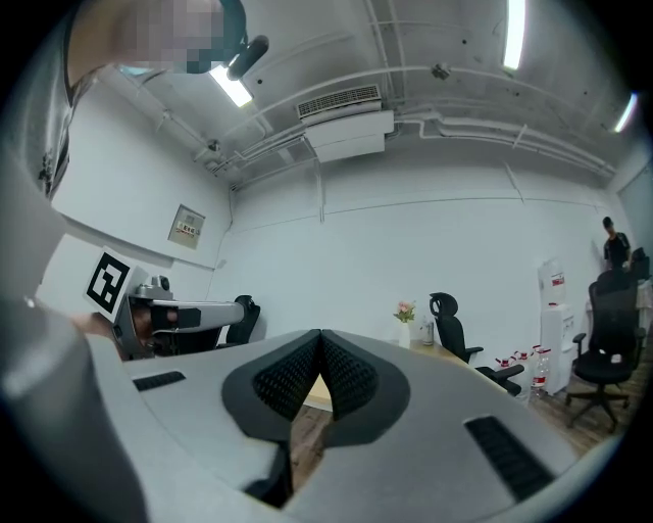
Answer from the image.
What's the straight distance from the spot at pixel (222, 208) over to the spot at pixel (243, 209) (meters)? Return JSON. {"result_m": 0.38}
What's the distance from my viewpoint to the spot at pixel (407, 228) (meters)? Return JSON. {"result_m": 1.50}
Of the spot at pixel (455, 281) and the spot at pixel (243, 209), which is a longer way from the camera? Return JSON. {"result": "spot at pixel (243, 209)"}
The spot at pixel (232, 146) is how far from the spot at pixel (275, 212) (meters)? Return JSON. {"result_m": 1.40}
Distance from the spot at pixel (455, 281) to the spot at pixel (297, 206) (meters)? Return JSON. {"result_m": 2.07}
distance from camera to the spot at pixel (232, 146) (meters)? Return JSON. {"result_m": 1.98}
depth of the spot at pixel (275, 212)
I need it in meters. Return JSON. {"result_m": 2.20}
